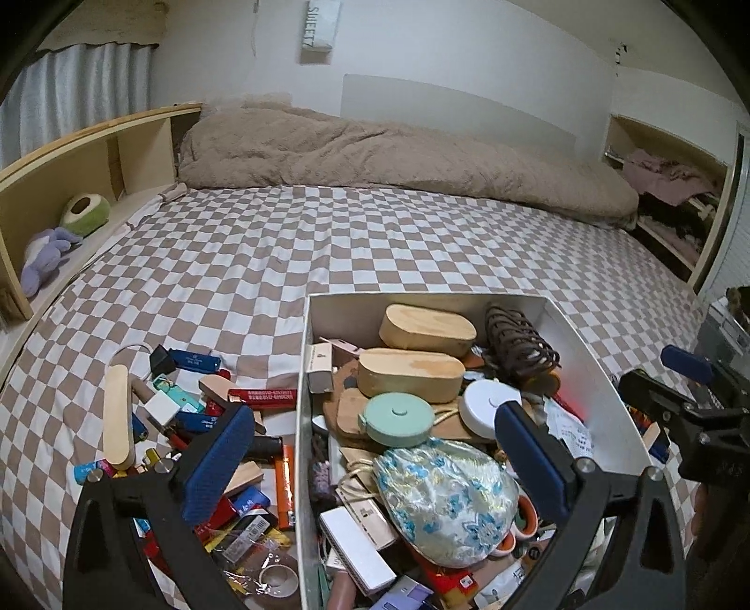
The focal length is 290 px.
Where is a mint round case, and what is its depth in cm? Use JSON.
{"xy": [399, 420], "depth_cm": 18.4}
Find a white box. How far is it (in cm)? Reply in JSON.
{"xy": [605, 390], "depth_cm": 19.6}
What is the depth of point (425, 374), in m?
0.215
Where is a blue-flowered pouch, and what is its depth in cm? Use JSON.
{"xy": [446, 498], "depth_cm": 14.1}
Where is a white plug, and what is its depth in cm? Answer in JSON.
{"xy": [162, 407], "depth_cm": 23.4}
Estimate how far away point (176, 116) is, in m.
0.627
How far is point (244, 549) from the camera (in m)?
0.159
